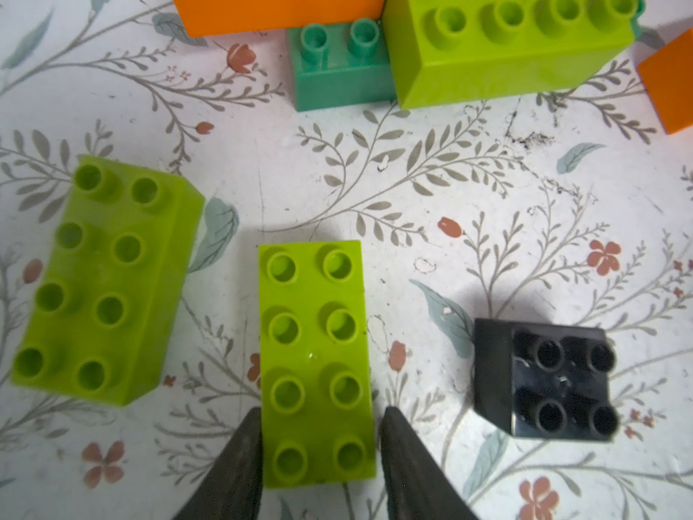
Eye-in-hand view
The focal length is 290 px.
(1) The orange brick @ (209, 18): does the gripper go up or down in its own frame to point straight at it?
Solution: Up
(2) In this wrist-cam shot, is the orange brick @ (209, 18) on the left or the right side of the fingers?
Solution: Left
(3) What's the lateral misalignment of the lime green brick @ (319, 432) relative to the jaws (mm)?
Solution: 3mm left
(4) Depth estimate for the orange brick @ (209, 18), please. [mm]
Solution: 92mm
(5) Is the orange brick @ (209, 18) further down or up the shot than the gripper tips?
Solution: Up
